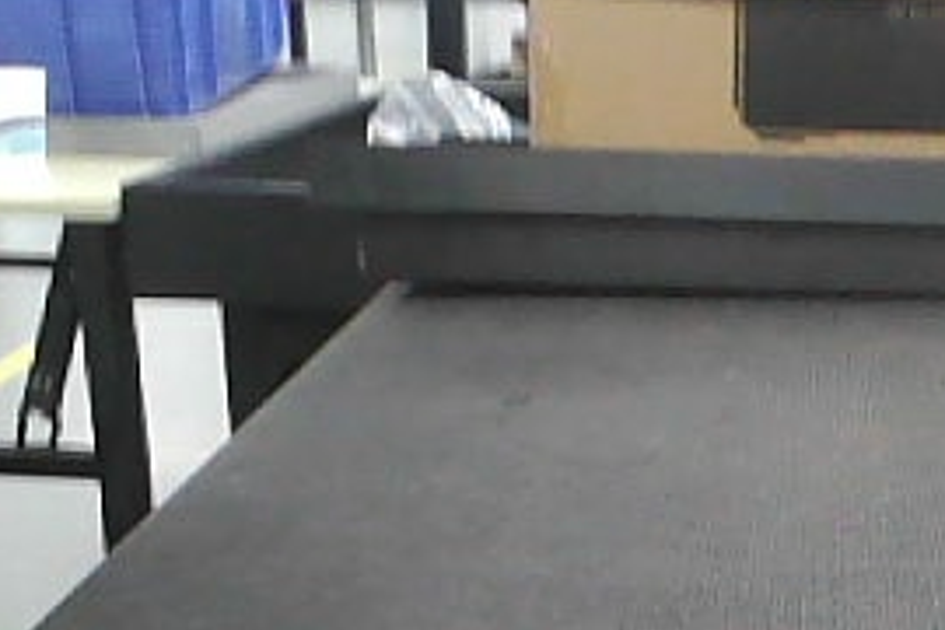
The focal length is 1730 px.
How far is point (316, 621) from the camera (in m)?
0.557
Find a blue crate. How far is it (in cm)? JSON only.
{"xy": [152, 12], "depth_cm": 154.0}
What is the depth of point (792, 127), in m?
0.937
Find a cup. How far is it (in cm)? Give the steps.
Position in the image: (1, 96)
Opposite edges: (1, 66), (9, 181)
Size in pixels = √((9 − 1)² + (181 − 66)²) = 115 px
Real size ≈ 9.8 cm
Depth = focal length × real size ÷ size in pixels = 1730 × 9.8 ÷ 115 = 147.4 cm
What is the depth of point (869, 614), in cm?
55.8
